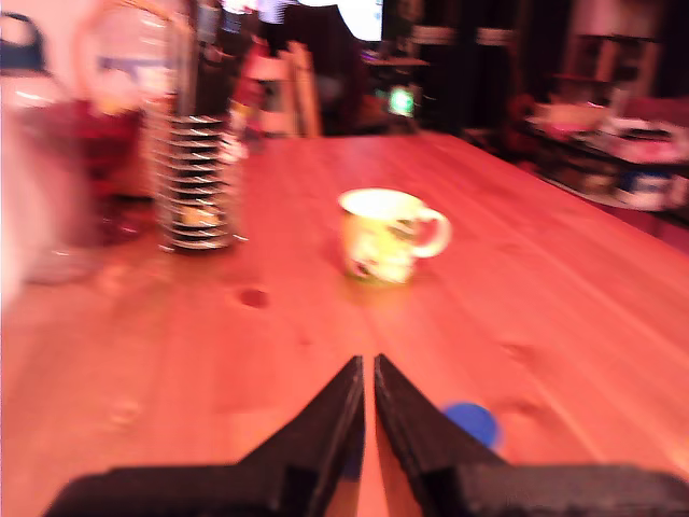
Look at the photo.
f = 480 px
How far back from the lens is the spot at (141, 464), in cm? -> 27.8 cm
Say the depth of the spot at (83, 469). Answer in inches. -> 10.9 in
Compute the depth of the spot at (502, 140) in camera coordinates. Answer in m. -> 3.697 m
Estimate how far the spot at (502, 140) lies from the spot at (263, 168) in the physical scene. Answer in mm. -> 3270 mm
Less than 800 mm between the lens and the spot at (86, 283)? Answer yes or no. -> yes
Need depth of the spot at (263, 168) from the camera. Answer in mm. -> 802 mm
